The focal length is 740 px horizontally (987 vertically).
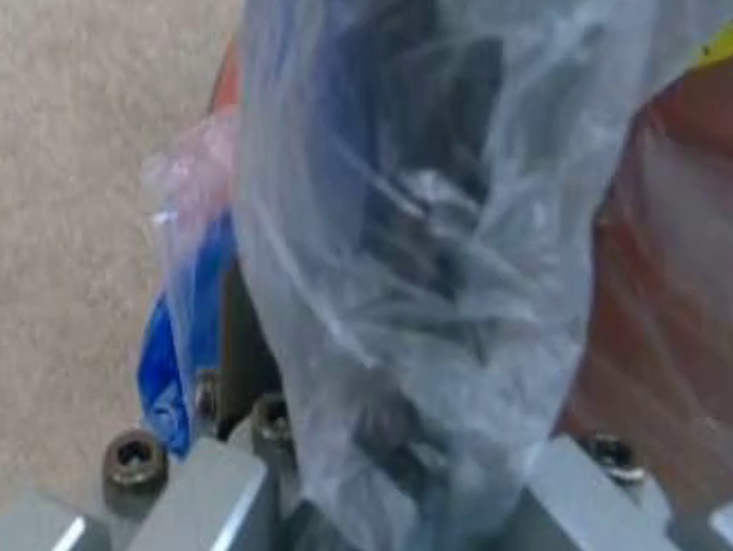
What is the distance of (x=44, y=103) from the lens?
377 mm

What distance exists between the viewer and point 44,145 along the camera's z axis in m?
0.378

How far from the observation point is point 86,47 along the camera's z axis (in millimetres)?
381

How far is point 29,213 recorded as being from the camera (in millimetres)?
378

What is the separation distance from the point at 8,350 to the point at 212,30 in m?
0.175

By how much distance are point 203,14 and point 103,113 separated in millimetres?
70

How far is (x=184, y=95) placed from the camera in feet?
1.317

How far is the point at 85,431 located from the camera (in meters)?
0.397

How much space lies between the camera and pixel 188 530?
0.264ft

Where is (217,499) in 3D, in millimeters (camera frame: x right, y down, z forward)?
(-17, 19, 85)

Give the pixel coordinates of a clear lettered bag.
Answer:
(432,70)

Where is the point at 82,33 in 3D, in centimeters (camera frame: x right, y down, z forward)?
(-15.4, -9.9, 38.0)

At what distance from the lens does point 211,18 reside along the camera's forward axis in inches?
15.94
